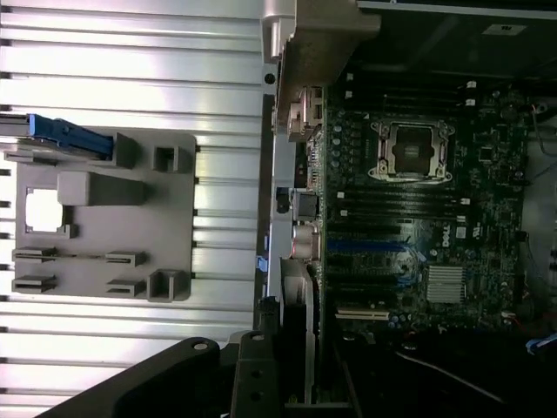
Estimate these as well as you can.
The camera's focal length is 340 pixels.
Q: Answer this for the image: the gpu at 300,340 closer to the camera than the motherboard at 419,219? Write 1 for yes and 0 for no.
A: 1
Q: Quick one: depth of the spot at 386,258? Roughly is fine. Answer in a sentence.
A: That's 413 millimeters.
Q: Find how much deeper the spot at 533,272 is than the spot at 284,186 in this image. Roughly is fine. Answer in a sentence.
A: The spot at 533,272 sits 161 millimeters further back.
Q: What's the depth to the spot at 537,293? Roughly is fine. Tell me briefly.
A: Around 420 millimeters.
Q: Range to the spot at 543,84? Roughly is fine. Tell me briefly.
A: Estimated at 407 millimeters.
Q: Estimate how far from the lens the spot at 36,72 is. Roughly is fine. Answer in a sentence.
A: It's roughly 422 millimeters from the lens.
